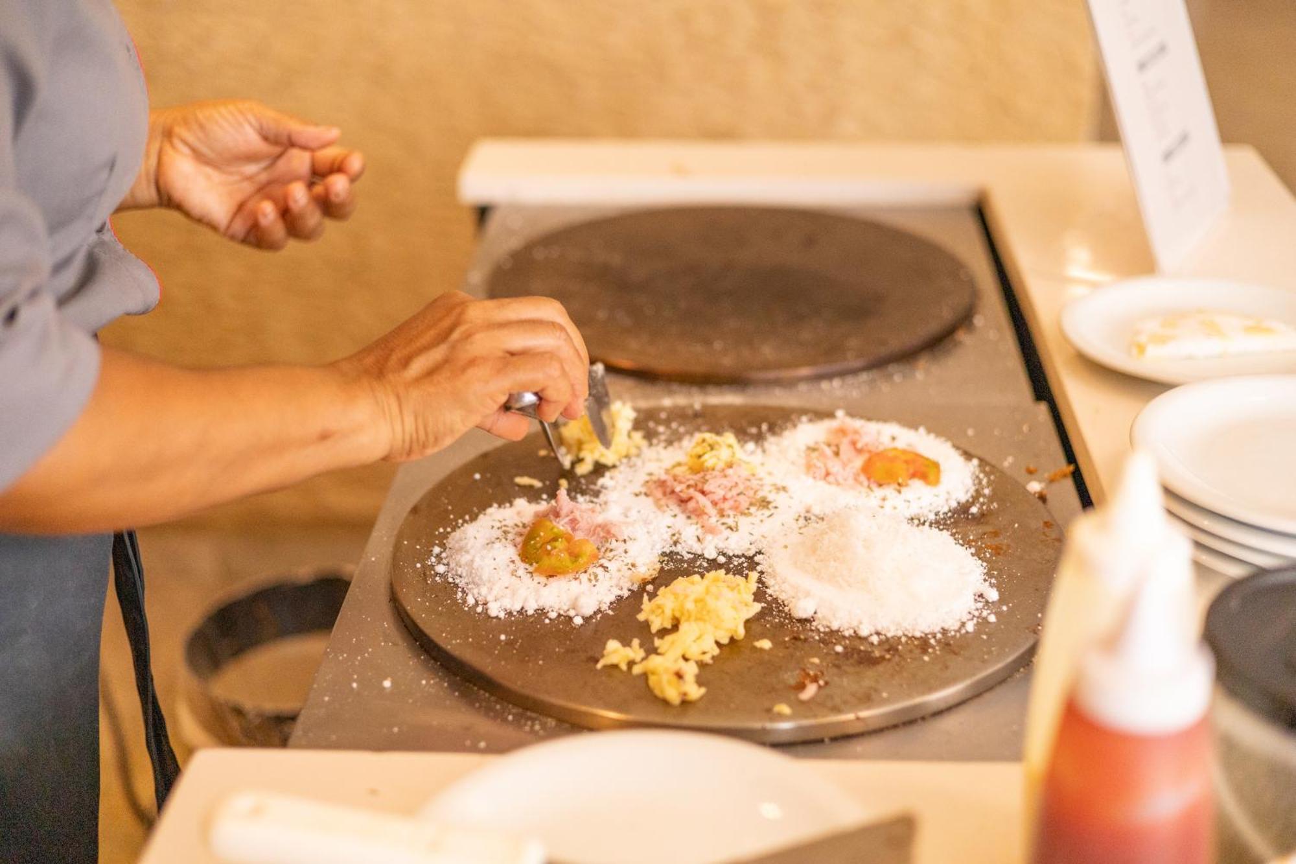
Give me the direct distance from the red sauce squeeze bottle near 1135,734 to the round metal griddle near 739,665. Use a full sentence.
Between the red sauce squeeze bottle near 1135,734 and the round metal griddle near 739,665, the distance is 0.35 metres.
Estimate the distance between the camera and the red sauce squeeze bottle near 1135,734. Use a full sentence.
Seen from the camera, the red sauce squeeze bottle near 1135,734 lies at a depth of 0.84 metres.
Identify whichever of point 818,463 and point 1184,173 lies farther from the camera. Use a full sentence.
Between point 818,463 and point 1184,173, the greater distance from the camera belongs to point 1184,173.
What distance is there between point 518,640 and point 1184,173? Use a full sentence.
Point 518,640 and point 1184,173 are 0.83 metres apart.
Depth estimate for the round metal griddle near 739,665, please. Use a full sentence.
In camera coordinates, the round metal griddle near 739,665 has a depth of 1.15 metres.
